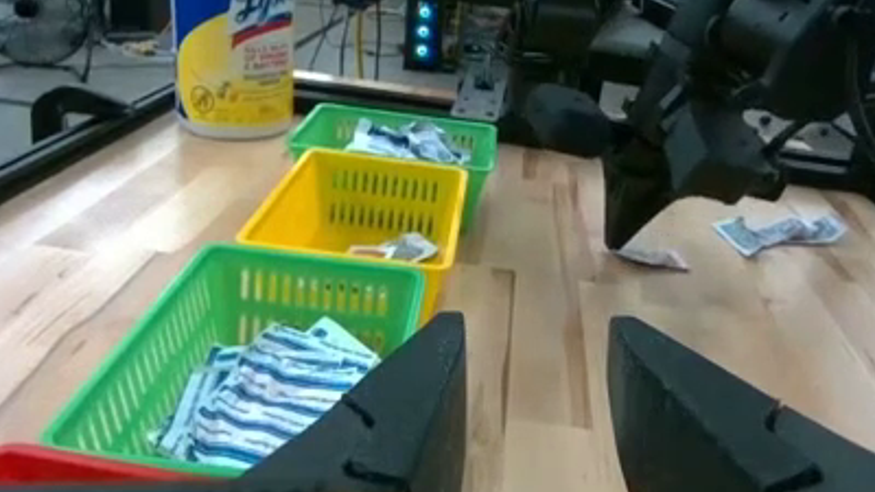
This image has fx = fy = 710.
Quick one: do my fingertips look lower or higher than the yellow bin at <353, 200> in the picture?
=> In the picture, the fingertips appear lower than the yellow bin at <353, 200>.
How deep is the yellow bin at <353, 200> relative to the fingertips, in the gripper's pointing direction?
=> About 39.6 cm along the axis.
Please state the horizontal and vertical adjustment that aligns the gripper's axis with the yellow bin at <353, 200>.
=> The gripper should go 10.3 cm to the left and 10.7 cm down.
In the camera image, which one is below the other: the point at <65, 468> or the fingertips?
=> In the camera image, the point at <65, 468> is below the fingertips.
